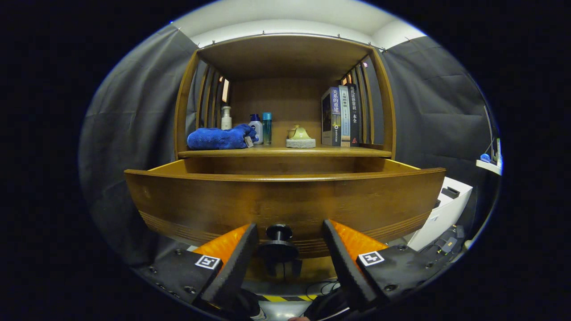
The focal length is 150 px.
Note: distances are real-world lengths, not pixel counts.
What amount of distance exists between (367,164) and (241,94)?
65.4cm

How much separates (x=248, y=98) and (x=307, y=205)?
672mm

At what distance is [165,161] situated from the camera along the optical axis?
31.70 inches

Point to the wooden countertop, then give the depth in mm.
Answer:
(339, 152), 306 mm

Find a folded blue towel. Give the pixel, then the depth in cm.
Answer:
[221,138], 33.6 cm

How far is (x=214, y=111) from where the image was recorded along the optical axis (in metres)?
0.492

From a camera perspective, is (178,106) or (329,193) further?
(178,106)

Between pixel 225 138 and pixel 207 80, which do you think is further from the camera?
pixel 207 80

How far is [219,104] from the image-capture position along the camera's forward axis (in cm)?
52.2

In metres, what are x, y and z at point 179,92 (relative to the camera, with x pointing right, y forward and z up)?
(-0.303, 0.266, 0.235)

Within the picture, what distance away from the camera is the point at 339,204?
0.473ft

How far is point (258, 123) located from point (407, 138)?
118.6cm

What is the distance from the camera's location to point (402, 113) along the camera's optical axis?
87.6 centimetres

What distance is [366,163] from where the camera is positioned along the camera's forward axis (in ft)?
1.277

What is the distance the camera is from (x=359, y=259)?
0.212ft

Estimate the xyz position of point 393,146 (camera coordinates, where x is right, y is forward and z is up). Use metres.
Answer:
(0.263, 0.298, 0.056)

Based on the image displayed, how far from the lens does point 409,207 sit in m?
0.153

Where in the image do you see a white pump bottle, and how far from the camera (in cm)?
(226,117), 54.8 cm

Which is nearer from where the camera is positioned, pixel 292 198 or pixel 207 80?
pixel 292 198

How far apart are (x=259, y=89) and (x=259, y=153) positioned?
0.500 metres

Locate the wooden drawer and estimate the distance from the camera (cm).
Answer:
(285,200), 14.1 cm

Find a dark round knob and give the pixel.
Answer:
(279,243)
